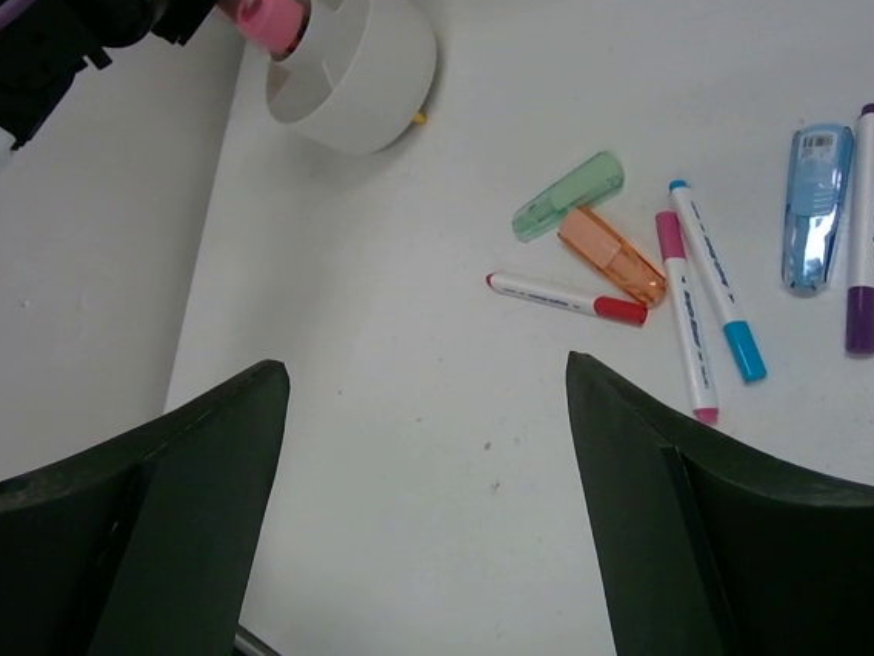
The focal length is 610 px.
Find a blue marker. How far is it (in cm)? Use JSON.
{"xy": [713, 271], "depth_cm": 33.3}
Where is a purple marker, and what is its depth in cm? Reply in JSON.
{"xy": [873, 123], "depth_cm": 29.2}
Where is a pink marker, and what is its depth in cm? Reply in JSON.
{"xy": [699, 374], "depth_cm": 32.5}
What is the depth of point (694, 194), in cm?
35.5
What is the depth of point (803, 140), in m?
0.309
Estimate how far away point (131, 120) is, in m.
0.803
